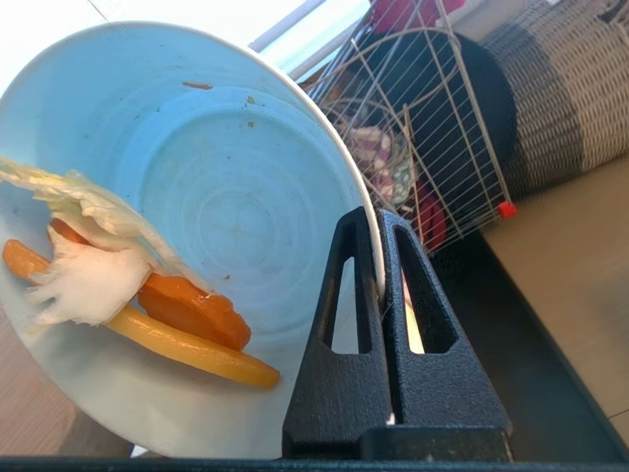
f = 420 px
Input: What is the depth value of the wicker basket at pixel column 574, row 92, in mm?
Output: 787
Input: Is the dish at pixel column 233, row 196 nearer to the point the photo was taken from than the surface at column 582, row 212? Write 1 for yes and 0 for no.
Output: 1
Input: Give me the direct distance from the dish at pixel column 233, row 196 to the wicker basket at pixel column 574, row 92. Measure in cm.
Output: 85.9
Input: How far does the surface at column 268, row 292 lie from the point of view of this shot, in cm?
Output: 17.7
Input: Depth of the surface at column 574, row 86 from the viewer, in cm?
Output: 78.4
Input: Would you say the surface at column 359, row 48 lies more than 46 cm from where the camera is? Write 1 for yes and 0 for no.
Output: 1
